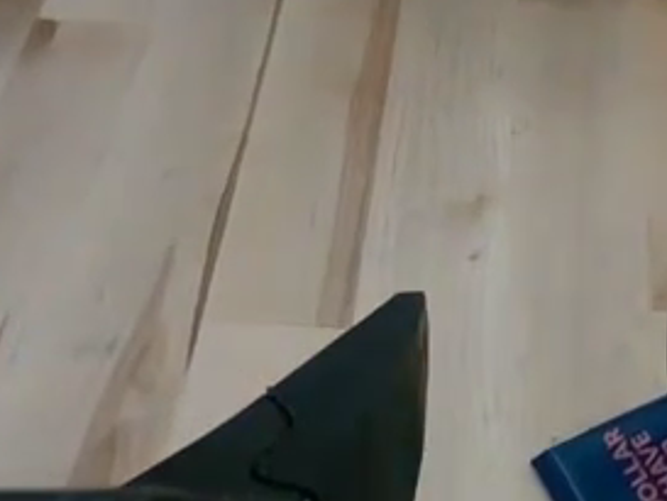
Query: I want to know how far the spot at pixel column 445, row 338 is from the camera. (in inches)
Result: I'd say 9.0 in.
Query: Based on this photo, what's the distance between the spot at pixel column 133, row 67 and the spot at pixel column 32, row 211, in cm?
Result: roughly 6.1 cm
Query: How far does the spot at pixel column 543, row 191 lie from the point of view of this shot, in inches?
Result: Maybe 9.7 in.
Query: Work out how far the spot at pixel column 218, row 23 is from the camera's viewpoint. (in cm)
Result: It's roughly 29.4 cm from the lens.
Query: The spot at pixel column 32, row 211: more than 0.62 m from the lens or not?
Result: no
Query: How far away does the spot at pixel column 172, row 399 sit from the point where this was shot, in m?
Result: The camera is 0.230 m from the spot at pixel column 172, row 399.
